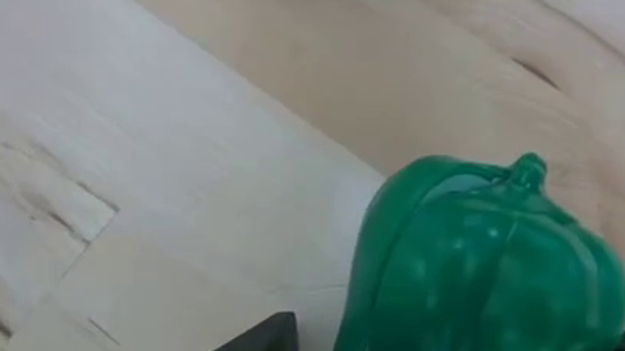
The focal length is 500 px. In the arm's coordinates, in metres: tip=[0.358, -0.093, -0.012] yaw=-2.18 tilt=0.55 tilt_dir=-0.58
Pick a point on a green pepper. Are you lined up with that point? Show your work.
Green pepper: at (484, 316)
Going straight down, the gripper lands at: (431, 330)
Gap right in the image ≈ 0.005 m
Gap up in the image ≈ 0.001 m
Image right, in the arm's axes = (cos(yaw), sin(yaw)) = (cos(-2.18), sin(-2.18)) = (-0.572, -0.820)
Image up, in the arm's axes = (-sin(yaw), cos(yaw)) = (0.820, -0.572)
Move = gap right * image right + gap up * image up = 0.005 * (-0.572, -0.820) + 0.001 * (0.820, -0.572) = (-0.002, -0.005) m
Target = tip + move = (0.358, -0.093) + (-0.002, -0.005) = (0.356, -0.098) m
Distance to move = sqrt((-0.002)^2 + (-0.005)^2) = 0.005 m
Lined up (within 0.02 m)? 0.005 < 0.02, so yes
